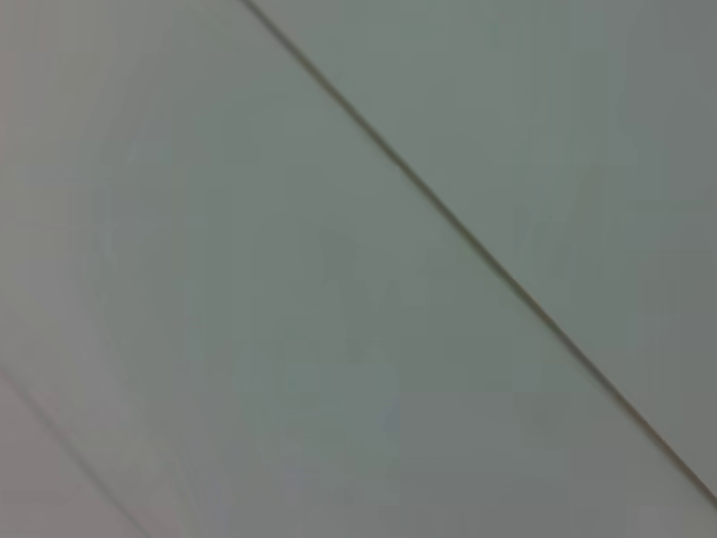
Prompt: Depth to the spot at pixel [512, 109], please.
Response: approximately 18.7 in

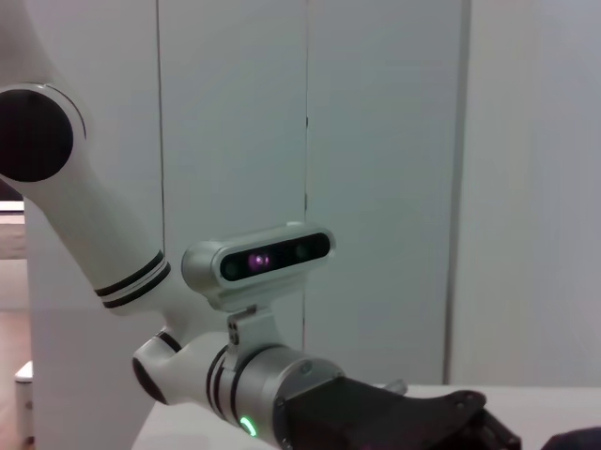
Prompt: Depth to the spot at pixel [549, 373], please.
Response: approximately 37.5 in

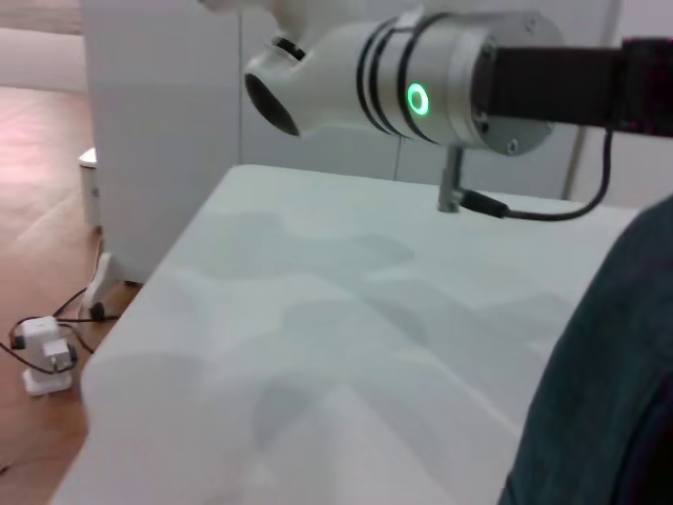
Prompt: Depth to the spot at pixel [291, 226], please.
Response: approximately 22.9 in

